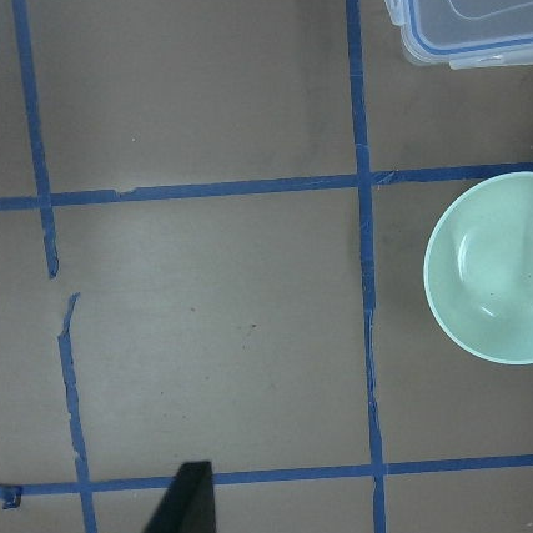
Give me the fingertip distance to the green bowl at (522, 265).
0.321 meters in a straight line.

